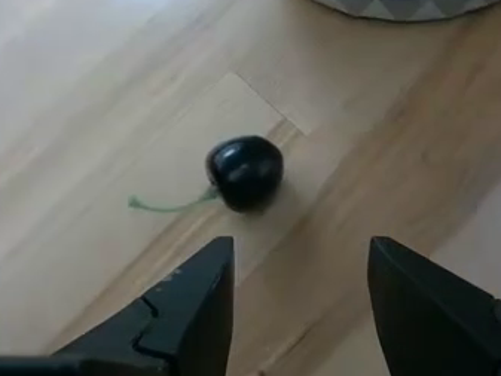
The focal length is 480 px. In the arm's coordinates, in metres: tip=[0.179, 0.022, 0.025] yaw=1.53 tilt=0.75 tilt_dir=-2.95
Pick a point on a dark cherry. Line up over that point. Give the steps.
Dark cherry: at (244, 173)
Spot straight below the gripper: (329, 290)
Offset right in the picture ≈ -0.023 m
Offset up in the picture ≈ 0.034 m
Picture right, in the arm's axes = (cos(yaw), sin(yaw)) = (cos(1.53), sin(1.53)) = (0.041, 0.999)
Picture up, in the arm's axes = (-sin(yaw), cos(yaw)) = (-0.999, 0.041)
Move = offset right · picture right + offset up · picture up = -0.023 · (0.041, 0.999) + 0.034 · (-0.999, 0.041) = (-0.035, -0.022) m
New position = tip + move = (0.179, 0.022) + (-0.035, -0.022) = (0.144, 0.000) m
Distance to move = √((-0.035)² + (-0.022)²) = 0.041 m
Lined up to begin with (within 0.02 m)? 0.041 ≥ 0.02, so no
